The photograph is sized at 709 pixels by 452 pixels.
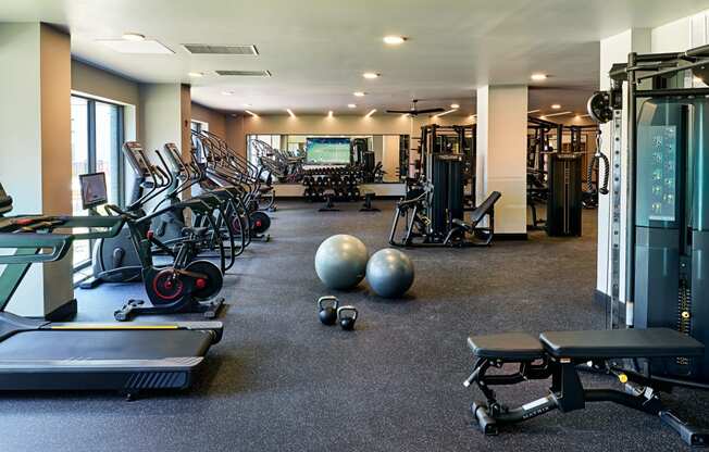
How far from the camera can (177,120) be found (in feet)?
25.5

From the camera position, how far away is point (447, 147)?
11.9m

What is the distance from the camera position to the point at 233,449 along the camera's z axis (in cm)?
242

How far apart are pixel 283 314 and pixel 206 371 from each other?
1300 millimetres

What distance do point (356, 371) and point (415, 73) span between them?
4.89 metres

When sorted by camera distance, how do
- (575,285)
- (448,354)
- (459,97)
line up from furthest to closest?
1. (459,97)
2. (575,285)
3. (448,354)

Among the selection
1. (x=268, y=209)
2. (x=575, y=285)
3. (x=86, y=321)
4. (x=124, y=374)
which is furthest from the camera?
(x=268, y=209)

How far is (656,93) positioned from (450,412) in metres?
1.88

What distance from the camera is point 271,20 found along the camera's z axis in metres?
4.30

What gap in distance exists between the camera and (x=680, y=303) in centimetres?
306

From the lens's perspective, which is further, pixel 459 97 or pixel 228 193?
pixel 459 97

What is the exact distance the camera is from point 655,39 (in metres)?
4.38

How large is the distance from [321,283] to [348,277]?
53 centimetres

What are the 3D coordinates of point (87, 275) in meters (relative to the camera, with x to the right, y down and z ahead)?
(-2.81, 0.52, 6.09)

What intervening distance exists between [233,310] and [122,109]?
414 centimetres

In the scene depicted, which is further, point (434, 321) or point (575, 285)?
point (575, 285)

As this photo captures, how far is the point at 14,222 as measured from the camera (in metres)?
3.21

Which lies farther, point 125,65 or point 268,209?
point 268,209

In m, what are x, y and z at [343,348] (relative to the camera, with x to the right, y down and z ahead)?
(-0.07, 0.80, 3.76)

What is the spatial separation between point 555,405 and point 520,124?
21.3ft

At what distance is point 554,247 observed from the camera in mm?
7965

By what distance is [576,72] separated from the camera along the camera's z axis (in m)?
7.02

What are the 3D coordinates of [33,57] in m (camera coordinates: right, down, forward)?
(-2.30, -1.21, 4.14)
